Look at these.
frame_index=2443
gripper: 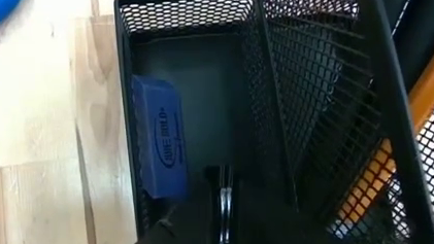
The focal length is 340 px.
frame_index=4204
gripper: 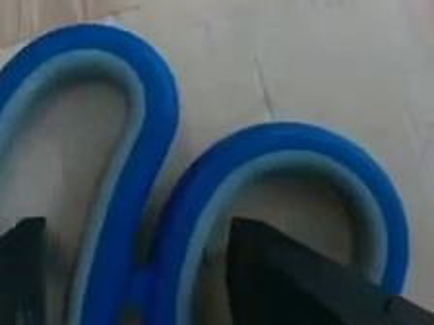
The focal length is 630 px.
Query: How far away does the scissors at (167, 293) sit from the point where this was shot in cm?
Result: 9.2
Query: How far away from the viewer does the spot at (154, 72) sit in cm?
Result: 9.3
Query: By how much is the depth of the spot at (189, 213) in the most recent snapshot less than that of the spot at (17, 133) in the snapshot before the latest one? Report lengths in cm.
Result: 5.1
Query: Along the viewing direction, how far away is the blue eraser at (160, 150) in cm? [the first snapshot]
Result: 12.9
